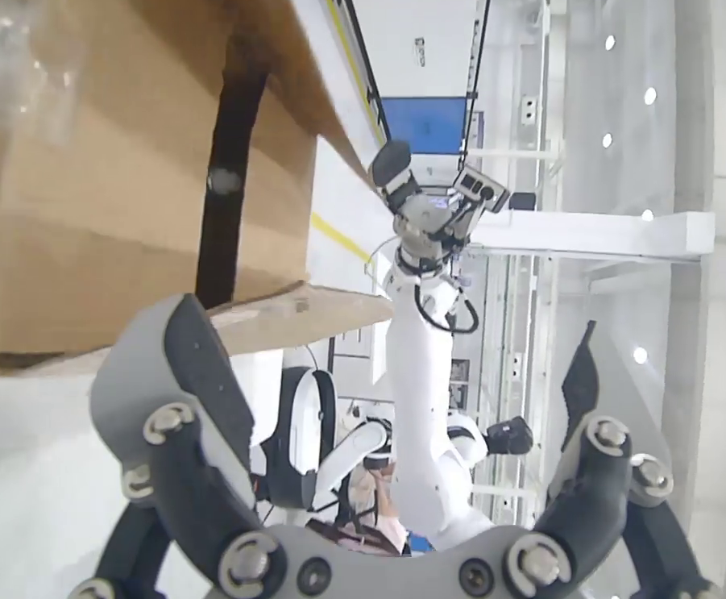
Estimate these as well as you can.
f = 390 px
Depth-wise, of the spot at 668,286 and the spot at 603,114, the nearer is the spot at 668,286.
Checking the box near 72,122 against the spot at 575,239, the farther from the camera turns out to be the spot at 575,239.
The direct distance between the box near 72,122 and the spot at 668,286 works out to 6.63 meters.
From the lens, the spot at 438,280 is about 0.49 meters away.
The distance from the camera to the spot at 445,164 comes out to 4.94 meters.
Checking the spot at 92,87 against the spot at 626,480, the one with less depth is the spot at 626,480.
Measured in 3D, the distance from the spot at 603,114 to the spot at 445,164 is 3.26 meters.
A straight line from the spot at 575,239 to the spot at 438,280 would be 5.52 meters long.
